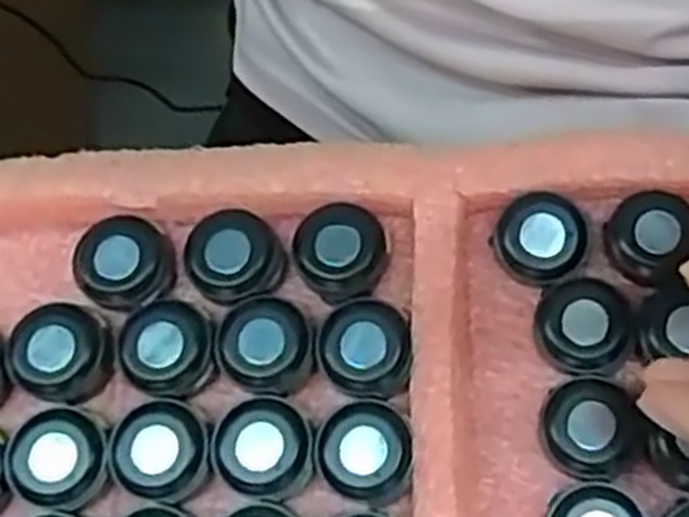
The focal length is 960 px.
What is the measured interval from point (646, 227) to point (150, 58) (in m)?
0.933

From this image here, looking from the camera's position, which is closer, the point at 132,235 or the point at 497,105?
the point at 132,235

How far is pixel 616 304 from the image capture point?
0.285 meters

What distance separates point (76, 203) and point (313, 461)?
0.373 ft

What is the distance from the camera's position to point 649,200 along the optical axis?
0.964ft

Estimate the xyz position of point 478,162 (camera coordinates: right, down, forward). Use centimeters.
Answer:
(4.3, -3.0, 30.2)

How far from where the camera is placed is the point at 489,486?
288 millimetres

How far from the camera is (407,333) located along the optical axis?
0.962ft

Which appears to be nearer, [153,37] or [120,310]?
[120,310]

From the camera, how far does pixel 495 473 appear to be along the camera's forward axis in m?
0.289

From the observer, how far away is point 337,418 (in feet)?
0.950

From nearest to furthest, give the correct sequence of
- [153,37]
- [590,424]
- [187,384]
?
[590,424] → [187,384] → [153,37]

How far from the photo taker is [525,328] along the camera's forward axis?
0.985 feet

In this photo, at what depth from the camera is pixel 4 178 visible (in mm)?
327

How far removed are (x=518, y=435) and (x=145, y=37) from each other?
0.946 metres

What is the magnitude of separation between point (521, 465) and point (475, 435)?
16 mm

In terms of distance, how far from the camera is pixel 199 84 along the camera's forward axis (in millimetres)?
1160

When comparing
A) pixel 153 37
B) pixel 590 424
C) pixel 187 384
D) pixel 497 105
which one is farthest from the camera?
pixel 153 37

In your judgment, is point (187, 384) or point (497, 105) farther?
point (497, 105)

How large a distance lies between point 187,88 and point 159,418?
2.939 ft

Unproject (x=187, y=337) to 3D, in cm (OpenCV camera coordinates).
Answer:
(-4.7, 2.4, 29.9)

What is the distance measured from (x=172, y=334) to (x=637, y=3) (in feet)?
0.579

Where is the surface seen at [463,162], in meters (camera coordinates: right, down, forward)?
(0.038, -0.030, 0.303)
